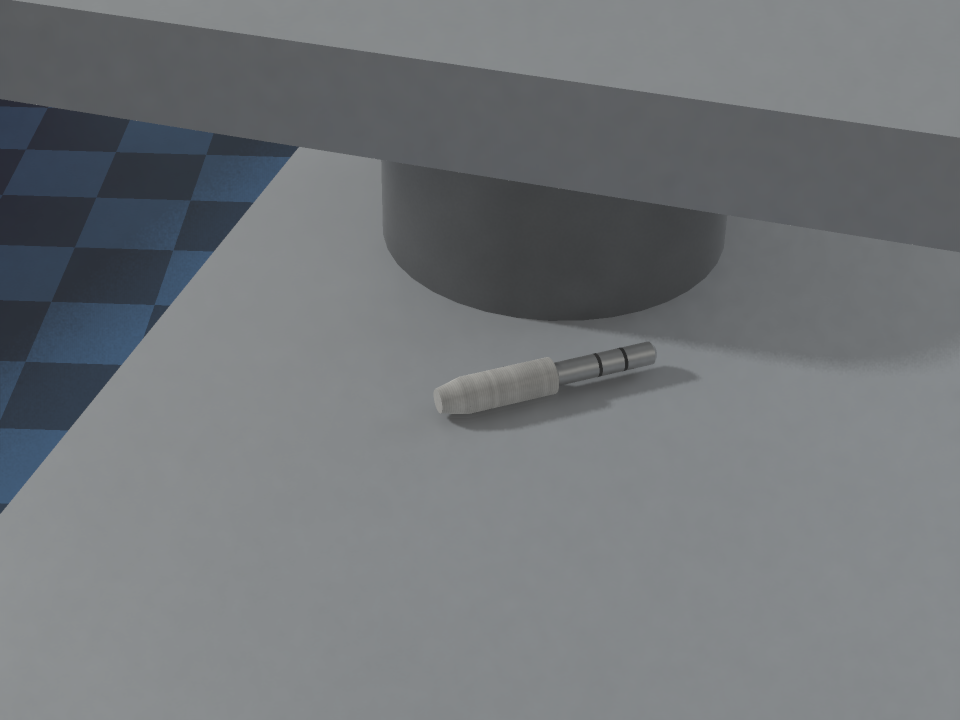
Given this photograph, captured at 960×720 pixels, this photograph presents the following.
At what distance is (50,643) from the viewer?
38.7 centimetres

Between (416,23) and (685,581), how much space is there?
0.700 feet

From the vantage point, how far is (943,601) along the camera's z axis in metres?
0.402

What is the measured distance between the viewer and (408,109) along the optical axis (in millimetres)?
219

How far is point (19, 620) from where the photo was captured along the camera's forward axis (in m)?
0.393

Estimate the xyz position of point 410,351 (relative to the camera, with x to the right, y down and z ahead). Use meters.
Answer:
(-0.019, -0.002, 0.480)

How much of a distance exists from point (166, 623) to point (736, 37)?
22.4 centimetres

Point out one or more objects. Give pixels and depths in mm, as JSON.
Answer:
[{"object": "plug", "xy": [535, 379], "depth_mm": 457}]

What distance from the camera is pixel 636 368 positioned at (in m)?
0.475

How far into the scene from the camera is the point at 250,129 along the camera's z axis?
0.227 m

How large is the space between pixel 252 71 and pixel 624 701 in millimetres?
197

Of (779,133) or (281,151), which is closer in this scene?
(779,133)

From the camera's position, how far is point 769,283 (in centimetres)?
51.0

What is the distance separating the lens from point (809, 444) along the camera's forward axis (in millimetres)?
449

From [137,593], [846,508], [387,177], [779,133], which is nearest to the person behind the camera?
[779,133]

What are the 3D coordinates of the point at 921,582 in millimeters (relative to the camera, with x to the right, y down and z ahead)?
(102, 52, 407)

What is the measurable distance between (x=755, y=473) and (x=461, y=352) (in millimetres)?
90

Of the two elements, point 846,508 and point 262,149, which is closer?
point 846,508
